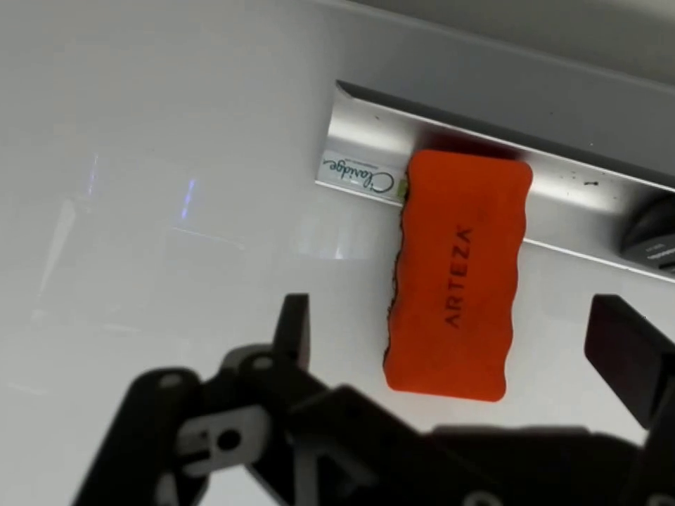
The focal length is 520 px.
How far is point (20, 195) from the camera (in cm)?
27.6
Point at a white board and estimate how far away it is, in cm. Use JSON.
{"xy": [129, 365], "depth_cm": 29.3}
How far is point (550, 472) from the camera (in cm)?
8.6
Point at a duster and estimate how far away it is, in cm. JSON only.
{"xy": [459, 274], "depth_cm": 23.5}
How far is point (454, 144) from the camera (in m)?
0.239
